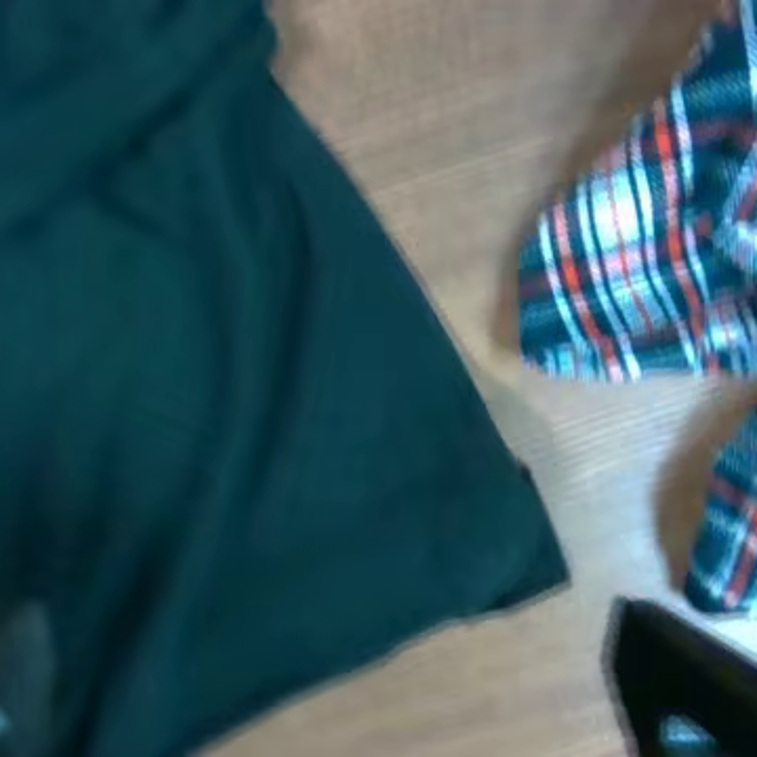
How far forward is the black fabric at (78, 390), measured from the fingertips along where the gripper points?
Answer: 0.175 m.
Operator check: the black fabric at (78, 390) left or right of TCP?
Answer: Left.
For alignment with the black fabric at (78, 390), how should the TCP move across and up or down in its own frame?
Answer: 0.109 m to the left, 0.048 m down.
